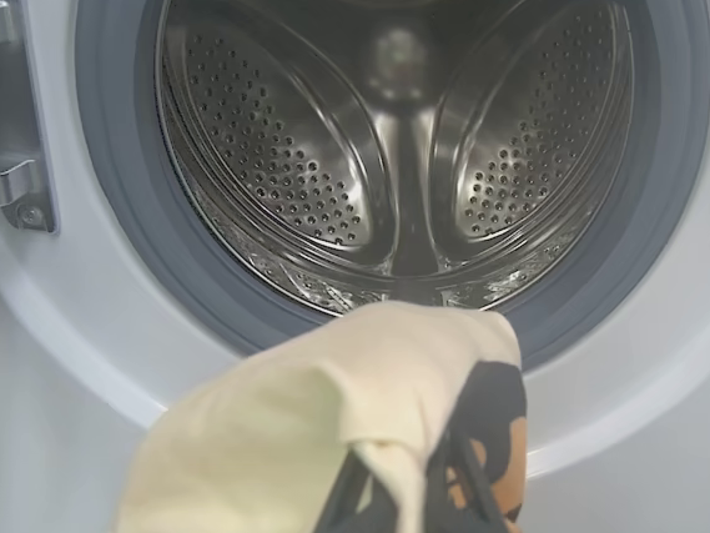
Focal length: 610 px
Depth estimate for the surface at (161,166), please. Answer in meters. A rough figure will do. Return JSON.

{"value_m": 0.35}

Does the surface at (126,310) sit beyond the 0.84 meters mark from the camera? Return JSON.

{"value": false}

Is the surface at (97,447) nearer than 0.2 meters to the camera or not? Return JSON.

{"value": false}

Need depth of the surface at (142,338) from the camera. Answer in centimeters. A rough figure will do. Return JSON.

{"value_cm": 39}

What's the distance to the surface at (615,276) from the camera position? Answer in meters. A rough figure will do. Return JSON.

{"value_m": 0.36}

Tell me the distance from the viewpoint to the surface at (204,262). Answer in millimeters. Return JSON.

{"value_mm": 374}

